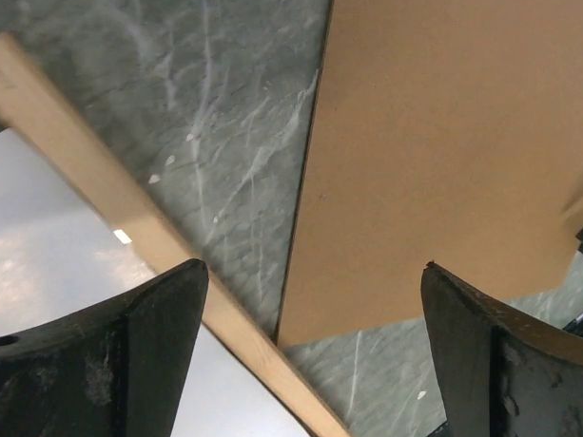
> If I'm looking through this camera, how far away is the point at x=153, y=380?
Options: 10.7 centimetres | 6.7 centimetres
10.7 centimetres
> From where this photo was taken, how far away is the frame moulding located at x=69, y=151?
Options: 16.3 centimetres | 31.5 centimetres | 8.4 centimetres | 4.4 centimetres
16.3 centimetres
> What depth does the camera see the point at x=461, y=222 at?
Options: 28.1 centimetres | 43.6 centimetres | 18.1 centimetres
28.1 centimetres
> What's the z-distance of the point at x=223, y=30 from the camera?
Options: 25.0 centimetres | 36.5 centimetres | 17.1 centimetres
17.1 centimetres
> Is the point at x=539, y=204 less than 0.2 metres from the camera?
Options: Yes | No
No
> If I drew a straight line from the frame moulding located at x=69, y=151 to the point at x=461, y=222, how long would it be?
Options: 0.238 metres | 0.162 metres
0.238 metres
